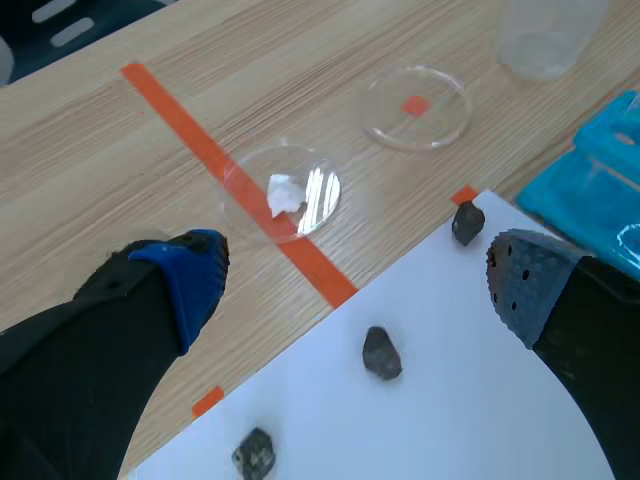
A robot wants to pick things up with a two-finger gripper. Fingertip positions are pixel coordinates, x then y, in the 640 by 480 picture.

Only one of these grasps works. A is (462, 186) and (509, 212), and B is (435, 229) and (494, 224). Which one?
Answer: B

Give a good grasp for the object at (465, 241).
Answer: [[435, 230], [495, 226]]

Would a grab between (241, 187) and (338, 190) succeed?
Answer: Yes

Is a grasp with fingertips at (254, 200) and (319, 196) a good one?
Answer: Yes

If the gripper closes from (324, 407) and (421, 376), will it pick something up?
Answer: No

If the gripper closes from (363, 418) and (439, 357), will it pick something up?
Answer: No

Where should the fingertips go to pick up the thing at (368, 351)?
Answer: [[347, 372], [407, 340]]

